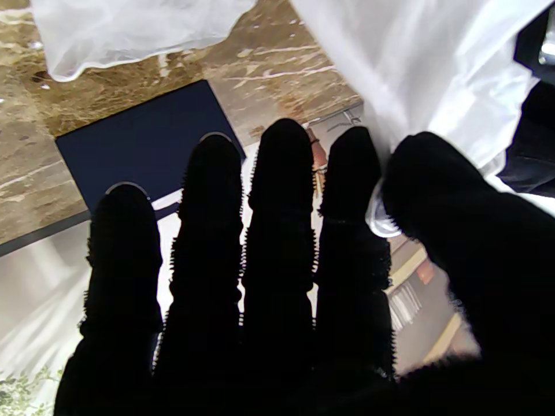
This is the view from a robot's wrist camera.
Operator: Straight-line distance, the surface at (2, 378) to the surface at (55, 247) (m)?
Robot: ~0.194 m
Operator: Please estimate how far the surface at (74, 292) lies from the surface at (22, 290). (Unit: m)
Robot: ~0.070 m
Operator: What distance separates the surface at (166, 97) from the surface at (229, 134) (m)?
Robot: ~0.057 m
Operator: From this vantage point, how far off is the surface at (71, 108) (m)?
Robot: ~0.207 m
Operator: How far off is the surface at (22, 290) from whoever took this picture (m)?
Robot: ~0.465 m
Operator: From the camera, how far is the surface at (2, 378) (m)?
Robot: ~0.434 m
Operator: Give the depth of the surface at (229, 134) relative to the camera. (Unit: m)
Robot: ~0.258 m
